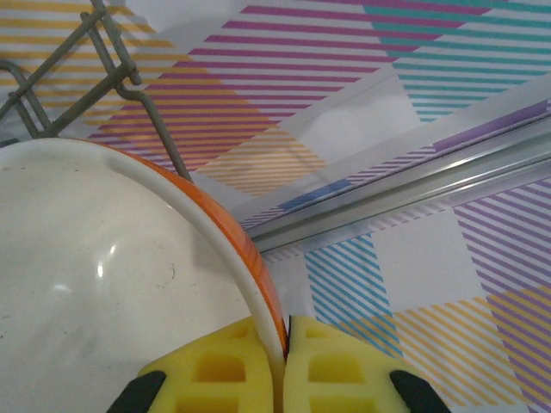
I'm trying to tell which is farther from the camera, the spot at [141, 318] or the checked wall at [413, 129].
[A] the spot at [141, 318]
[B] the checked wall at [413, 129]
B
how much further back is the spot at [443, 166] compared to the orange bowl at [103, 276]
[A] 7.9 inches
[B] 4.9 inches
A
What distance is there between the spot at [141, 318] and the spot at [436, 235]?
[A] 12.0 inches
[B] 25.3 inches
A
